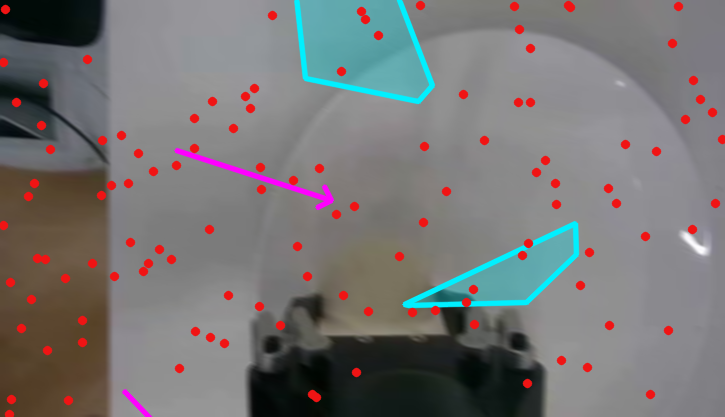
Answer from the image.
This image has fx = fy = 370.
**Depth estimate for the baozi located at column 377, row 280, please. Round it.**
About 0.23m from the camera.

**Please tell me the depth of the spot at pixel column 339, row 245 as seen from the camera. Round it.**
The spot at pixel column 339, row 245 sits about 0.23m away.

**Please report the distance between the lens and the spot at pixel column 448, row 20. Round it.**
Around 0.25m.

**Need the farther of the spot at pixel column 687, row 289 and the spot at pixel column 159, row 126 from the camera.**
The spot at pixel column 687, row 289 is further away.

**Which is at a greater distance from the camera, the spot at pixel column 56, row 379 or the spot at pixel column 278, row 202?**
the spot at pixel column 56, row 379

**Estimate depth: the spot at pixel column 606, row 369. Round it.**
0.27m or so.

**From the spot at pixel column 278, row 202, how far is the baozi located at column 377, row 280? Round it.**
About 0.08m apart.

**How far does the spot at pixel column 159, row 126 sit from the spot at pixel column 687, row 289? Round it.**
0.37m or so.

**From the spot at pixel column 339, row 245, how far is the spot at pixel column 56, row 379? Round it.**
It's about 1.08m.

